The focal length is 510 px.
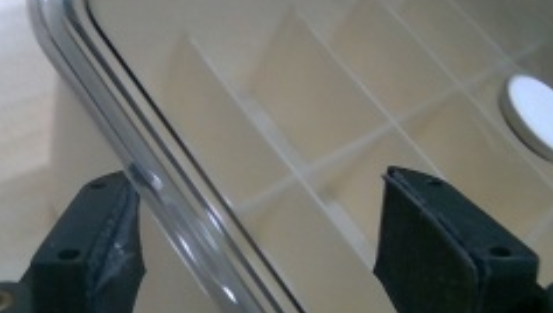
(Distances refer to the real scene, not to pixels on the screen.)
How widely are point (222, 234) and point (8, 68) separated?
0.141 meters

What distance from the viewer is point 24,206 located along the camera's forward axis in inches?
6.31

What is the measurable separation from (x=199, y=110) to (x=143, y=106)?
0.076 m

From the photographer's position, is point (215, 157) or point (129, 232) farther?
point (215, 157)

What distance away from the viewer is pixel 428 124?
244 mm

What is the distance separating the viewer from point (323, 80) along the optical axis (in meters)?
0.211

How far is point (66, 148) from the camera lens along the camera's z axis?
0.418ft

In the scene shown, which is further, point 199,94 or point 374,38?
point 374,38

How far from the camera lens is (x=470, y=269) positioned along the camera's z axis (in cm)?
7.3

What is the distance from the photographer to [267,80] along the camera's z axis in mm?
228

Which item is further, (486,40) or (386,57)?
(486,40)

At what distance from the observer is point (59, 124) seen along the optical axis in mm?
125

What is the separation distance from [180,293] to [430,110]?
6.07 inches

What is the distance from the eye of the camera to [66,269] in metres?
0.063

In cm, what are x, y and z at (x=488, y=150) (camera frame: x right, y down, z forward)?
(9.1, -0.2, 23.4)

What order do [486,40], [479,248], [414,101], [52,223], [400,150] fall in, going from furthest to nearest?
[486,40] → [414,101] → [400,150] → [52,223] → [479,248]

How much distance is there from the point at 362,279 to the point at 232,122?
2.54 inches

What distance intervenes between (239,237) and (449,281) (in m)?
0.037

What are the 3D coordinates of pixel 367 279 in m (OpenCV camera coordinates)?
(0.026, 0.036, 0.151)

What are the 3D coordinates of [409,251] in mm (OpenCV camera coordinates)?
(23, 16, 90)

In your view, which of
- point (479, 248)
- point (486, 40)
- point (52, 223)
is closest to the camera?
point (479, 248)

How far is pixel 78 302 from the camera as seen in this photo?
0.064 m

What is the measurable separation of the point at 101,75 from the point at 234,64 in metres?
0.114
